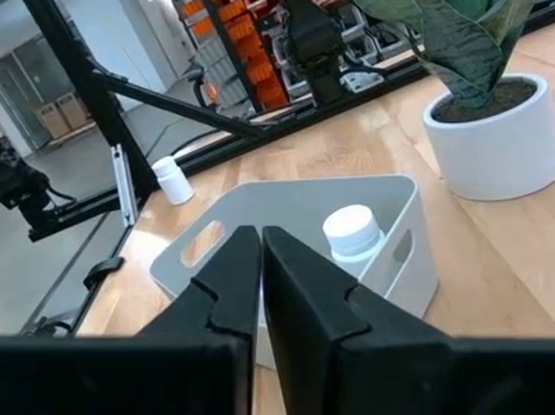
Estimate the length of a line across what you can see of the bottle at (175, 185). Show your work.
True size: about 7.8 cm
Endpoints: (161, 160), (184, 201)
Apparent size = sqrt((184 - 161)^2 + (201 - 160)^2) = 47 px
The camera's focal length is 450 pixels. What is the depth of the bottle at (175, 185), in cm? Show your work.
Depth = focal length * true size / apparent size = 450 * 7.8 / 47 = 74.7 cm
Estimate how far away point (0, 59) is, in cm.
500.7
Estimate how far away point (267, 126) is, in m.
0.802
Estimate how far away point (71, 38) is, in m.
0.777
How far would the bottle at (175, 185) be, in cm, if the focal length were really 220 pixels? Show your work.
Depth = focal length * true size / apparent size = 220 * 7.8 / 47 = 36.5 cm
